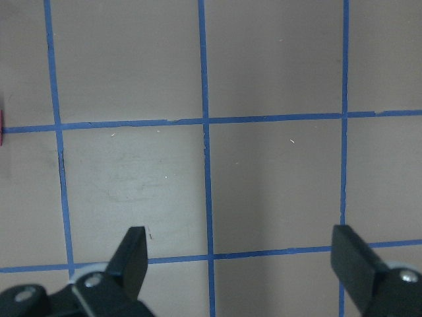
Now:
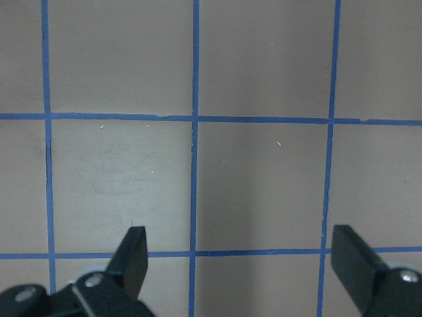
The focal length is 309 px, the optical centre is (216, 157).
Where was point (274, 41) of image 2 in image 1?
[282, 37]
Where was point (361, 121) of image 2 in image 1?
[376, 114]
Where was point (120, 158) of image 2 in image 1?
[133, 165]
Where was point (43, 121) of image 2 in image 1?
[54, 132]
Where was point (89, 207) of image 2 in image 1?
[105, 216]
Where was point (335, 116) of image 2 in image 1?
[348, 110]
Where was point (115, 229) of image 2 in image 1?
hidden
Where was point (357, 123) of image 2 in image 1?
[372, 115]
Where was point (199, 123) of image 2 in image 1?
[210, 125]
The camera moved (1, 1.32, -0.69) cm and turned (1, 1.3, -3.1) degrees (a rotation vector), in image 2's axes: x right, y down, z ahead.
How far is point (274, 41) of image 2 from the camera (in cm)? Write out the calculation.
In image 1: (282, 37)
Lens distortion: small
Corrected for the turn = (282, 37) rotated by (-1, -1.3, 3.1) degrees = (280, 47)
Shift in x = 280 − 274 = 6 px, too small to triangulate
Estimated depth ≈ 51.8 cm
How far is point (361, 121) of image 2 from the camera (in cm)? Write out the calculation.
In image 1: (376, 114)
Lens distortion: small
Corrected for the turn = (376, 114) rotated by (-1, -1.3, 3.1) degrees = (369, 128)
Shift in x = 369 − 361 = 8 px, too small to triangulate
Estimated depth ≈ 54.7 cm
